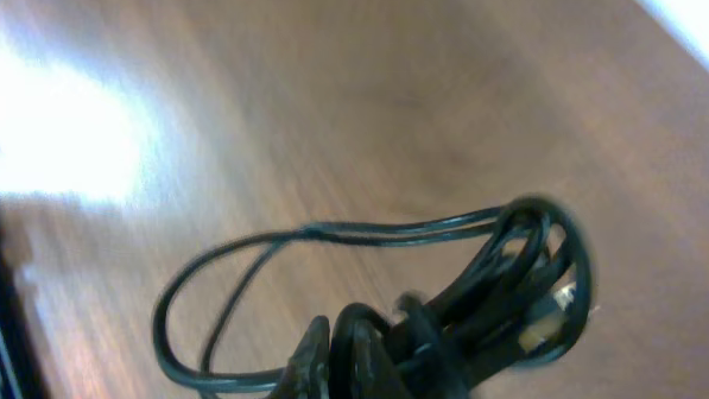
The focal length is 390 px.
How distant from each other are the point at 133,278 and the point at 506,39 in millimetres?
465

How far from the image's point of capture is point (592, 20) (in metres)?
0.40

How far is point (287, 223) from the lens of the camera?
15.35 inches

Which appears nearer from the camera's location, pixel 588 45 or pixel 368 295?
pixel 368 295

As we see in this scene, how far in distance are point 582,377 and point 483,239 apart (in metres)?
0.14

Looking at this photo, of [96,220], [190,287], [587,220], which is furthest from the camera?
[96,220]

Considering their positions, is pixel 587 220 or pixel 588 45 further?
pixel 588 45

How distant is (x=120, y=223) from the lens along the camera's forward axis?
1.342 ft

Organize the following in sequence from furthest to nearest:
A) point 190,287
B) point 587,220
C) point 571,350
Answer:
1. point 190,287
2. point 587,220
3. point 571,350

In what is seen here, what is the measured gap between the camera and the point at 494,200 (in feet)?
1.23

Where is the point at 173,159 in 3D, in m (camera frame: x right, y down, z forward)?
(-0.199, -0.044, 0.418)

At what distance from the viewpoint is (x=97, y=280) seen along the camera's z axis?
1.306 ft

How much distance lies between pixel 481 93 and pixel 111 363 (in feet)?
1.52

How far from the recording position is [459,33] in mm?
415

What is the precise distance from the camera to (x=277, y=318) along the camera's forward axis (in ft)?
1.22

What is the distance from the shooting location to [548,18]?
40.8 cm

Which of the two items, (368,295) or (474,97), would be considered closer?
(368,295)

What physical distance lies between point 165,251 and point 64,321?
0.420 feet

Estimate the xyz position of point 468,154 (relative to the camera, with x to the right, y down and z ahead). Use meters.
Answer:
(0.113, -0.044, 0.386)

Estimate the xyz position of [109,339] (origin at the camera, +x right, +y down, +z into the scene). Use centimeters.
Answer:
(-24.8, 14.2, 38.3)

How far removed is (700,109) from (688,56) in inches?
2.24

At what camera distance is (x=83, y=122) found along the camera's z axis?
17.38 inches

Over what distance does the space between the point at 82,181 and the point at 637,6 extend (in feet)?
2.06
